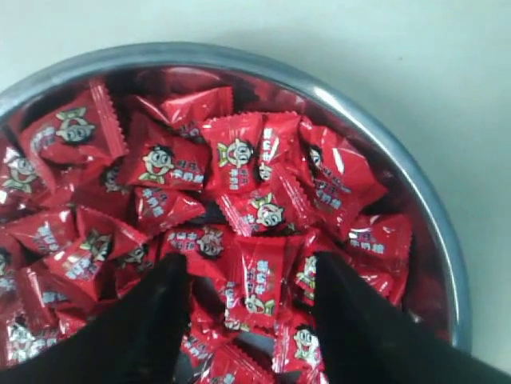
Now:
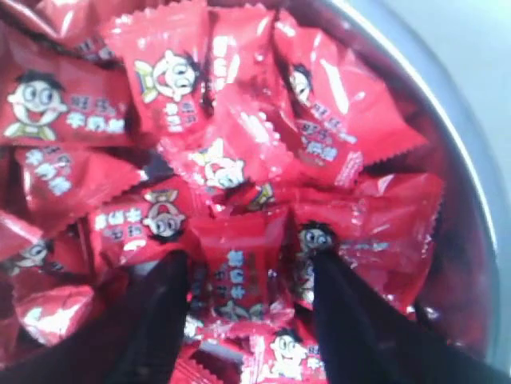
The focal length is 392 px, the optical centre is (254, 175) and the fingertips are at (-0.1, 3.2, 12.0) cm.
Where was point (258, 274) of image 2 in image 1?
[276, 279]
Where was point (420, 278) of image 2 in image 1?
[401, 285]
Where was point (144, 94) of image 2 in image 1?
[220, 161]
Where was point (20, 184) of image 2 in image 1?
[135, 209]
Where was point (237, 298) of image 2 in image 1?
[258, 293]
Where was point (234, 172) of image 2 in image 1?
[276, 214]
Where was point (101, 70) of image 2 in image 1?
[195, 145]
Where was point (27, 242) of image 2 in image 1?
[136, 245]
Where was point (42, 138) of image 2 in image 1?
[157, 182]
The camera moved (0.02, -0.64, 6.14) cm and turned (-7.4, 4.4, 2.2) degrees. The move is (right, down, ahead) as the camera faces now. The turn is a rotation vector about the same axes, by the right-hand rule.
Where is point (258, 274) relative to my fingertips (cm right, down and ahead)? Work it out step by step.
Same point in image 1: (276, 279)
Lens distortion: small
Corrected for the turn = (276, 279) rotated by (7.4, -4.4, -2.2) degrees = (249, 226)
Parallax in y = 226 - 274 = -48 px
Pixels from centre = 226 - 175 = 51 px
Depth = (focal length * move down - pixels from centre * move ahead) / parallax = (392 * (-0.64) - 51 * 6.14) / (-48) = (-250.88 - 313.14) / (-48) = -564.02 / (-48) = 11.8 cm
Right of the camera = (x - centre x) * depth / focal length = (258 - 254) * 11.8 / 392 = 0.1 cm
Down from the camera = (y - centre y) * depth / focal length = (274 - 175) * 11.8 / 392 = 3.0 cm
Offset = (right, down, depth) - fingertips = (0.1, 3.0, 11.8) - (-0.1, 3.2, 12.0) = (0.2, -0.2, -0.2) cm
Is that point where the fingertips would close? yes
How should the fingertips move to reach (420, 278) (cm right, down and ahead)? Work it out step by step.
Same point in image 1: (401, 285)
Lens distortion: small
Corrected for the turn = (401, 285) rotated by (7.4, -4.4, -2.2) degrees = (367, 225)
Parallax in x = 367 - 420 = -53 px
Pixels from centre = 367 - 254 = 113 px
Depth = (focal length * move right - pixels from centre * move ahead) / parallax = (392 * 0.02 - 113 * 6.14) / (-53) = (7.84 - 693.82) / (-53) = -685.98 / (-53) = 12.9 cm
Right of the camera = (x - centre x) * depth / focal length = (420 - 254) * 12.9 / 392 = 5.5 cm
Down from the camera = (y - centre y) * depth / focal length = (278 - 175) * 12.9 / 392 = 3.4 cm
Offset = (right, down, depth) - fingertips = (5.5, 3.4, 12.9) - (-0.1, 3.2, 12.0) = (5.6, 0.2, 0.9) cm
Is that point where the fingertips would close? no
